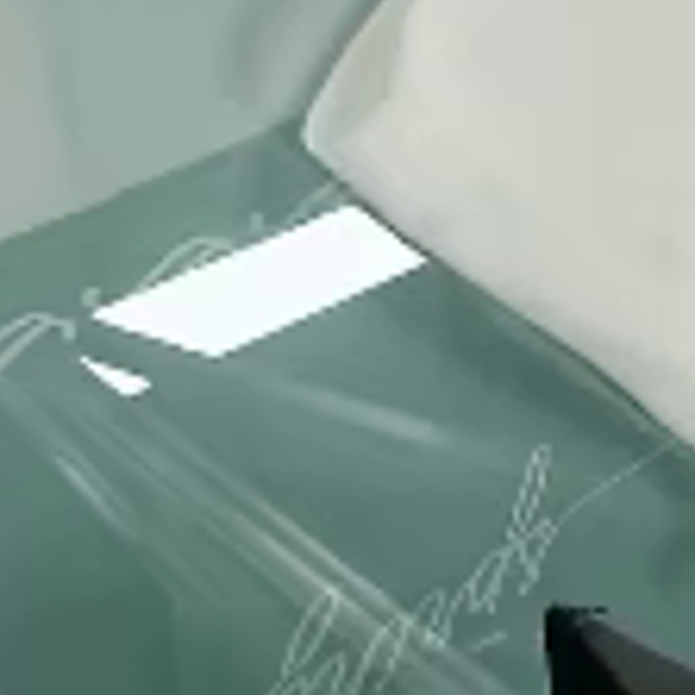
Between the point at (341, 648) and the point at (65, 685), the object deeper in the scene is the point at (341, 648).
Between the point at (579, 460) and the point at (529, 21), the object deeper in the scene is the point at (579, 460).
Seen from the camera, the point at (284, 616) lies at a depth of 31.8 cm.
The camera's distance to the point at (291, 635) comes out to 32.2 cm.
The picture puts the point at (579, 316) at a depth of 34.3 cm.
